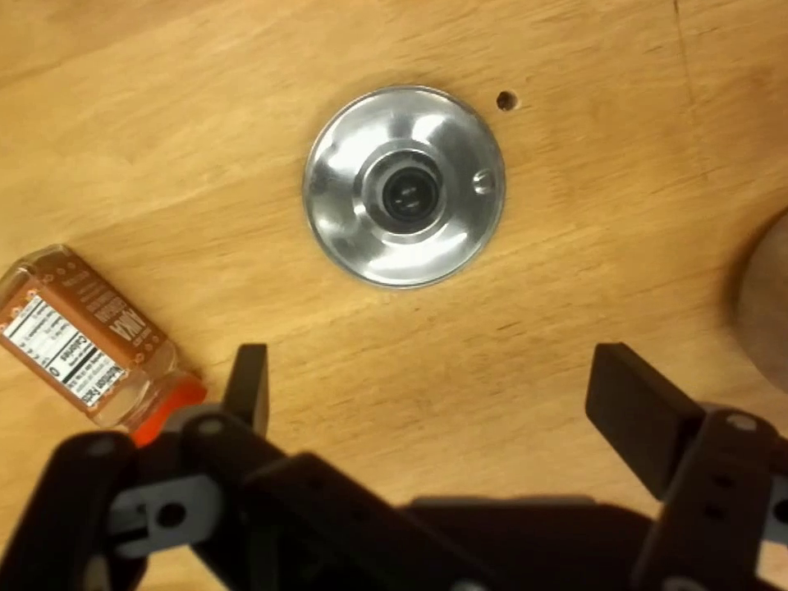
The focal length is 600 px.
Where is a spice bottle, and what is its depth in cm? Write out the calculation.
Location: (74, 332)
Edge pixels: (56, 391), (131, 304)
Span in the image = sqrt((131 - 56)^2 + (391 - 304)^2) = 115 px
Real span: about 5.5 cm
Depth = focal length * real span / span in the image = 600 * 5.5 / 115 = 28.7 cm
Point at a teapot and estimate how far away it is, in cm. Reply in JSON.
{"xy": [777, 304], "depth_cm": 26.4}
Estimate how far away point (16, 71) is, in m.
0.290
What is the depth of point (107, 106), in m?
0.292
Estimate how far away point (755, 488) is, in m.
0.089
